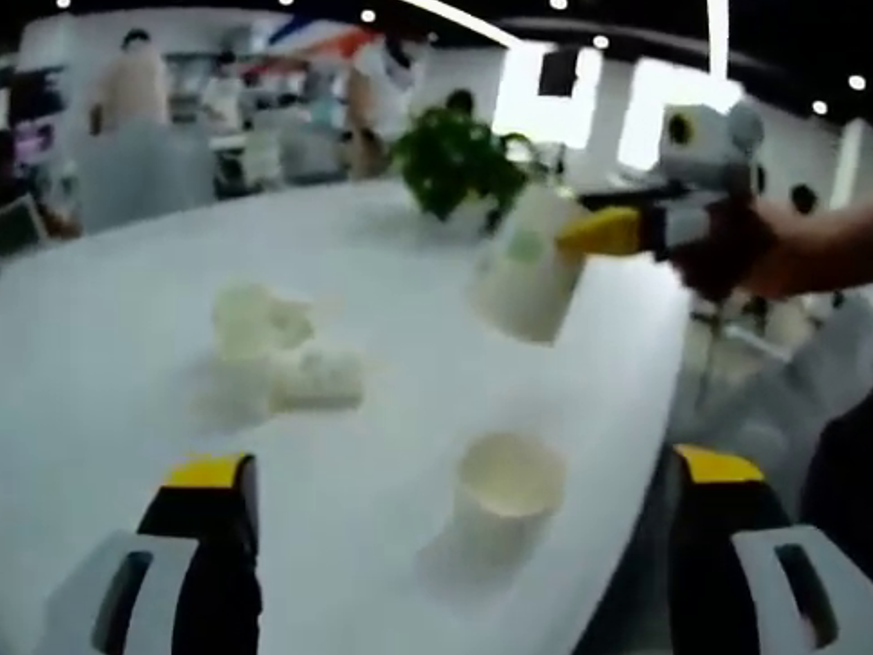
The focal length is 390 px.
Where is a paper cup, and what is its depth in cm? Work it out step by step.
Location: (527, 282)
Edges: (506, 332), (557, 193)
Apparent size = sqrt((557 - 506)^2 + (332 - 193)^2) = 148 px
Physical size ≈ 8.5 cm
Depth = focal length * physical size / apparent size = 390 * 8.5 / 148 = 22.4 cm
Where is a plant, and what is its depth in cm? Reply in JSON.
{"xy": [451, 157], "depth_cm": 75.6}
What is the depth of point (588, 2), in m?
3.475
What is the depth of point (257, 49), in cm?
380.4
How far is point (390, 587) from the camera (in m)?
0.216
